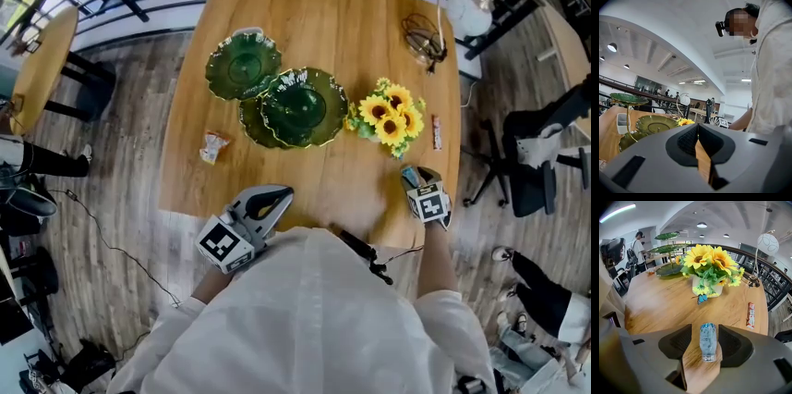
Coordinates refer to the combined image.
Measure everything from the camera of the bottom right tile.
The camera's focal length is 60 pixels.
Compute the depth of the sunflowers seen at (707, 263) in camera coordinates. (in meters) Approximately 0.112 m.
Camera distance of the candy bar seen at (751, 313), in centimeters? The candy bar seen at (751, 313) sits about 14.3 cm away.
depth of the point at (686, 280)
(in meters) About 0.311 m.
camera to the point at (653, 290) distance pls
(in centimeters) I'd estimate 26.2 cm.
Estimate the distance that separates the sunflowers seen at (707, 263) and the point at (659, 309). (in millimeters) Looks like 206 mm.
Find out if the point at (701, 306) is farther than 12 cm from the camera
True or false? true
